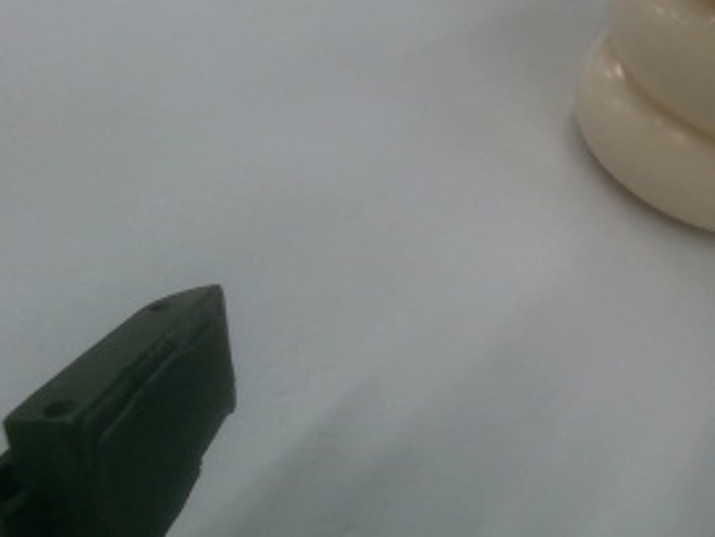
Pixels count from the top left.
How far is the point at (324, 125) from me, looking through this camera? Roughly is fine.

20 cm

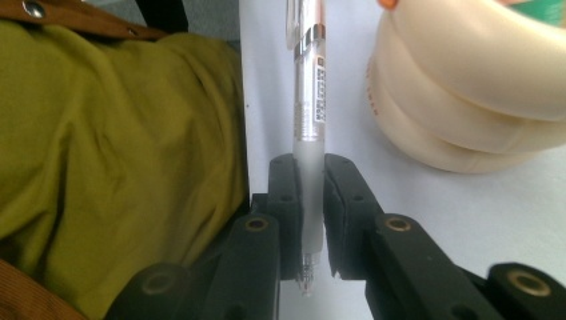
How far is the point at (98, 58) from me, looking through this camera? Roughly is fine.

24 cm

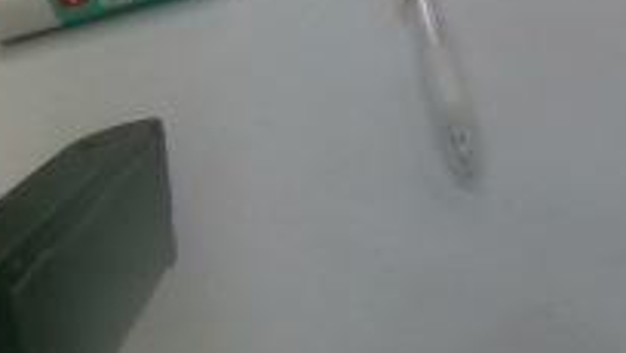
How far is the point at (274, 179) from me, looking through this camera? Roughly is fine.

20 cm

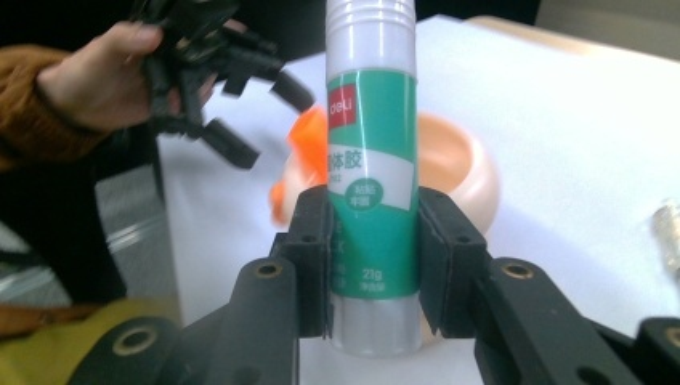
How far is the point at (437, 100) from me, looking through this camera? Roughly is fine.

39 cm

